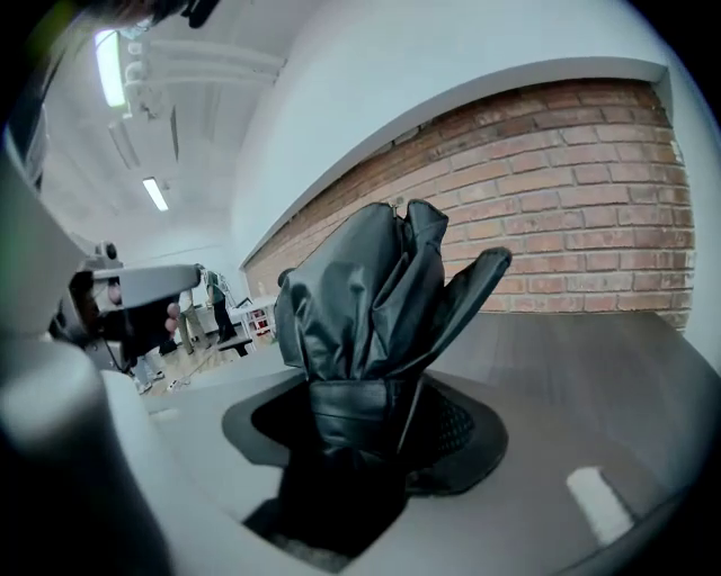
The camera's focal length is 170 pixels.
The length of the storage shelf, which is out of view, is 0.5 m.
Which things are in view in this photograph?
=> In view are a folded black item, a grey surface, a brick wall, ceiling lights, a white table and people in the background.
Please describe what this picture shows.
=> A fisheye view shows a crumpled, shiny black item standing upright on a grey surface, with a wall behind it and people in the background of a bright room.
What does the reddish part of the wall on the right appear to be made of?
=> It appears to be made of bricks.
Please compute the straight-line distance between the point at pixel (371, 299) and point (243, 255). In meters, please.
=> They're about 3.31 meters apart.
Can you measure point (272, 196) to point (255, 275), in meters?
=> It's about 2.24 meters.
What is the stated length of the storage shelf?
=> The stated length of the storage shelf is 0.5 m.
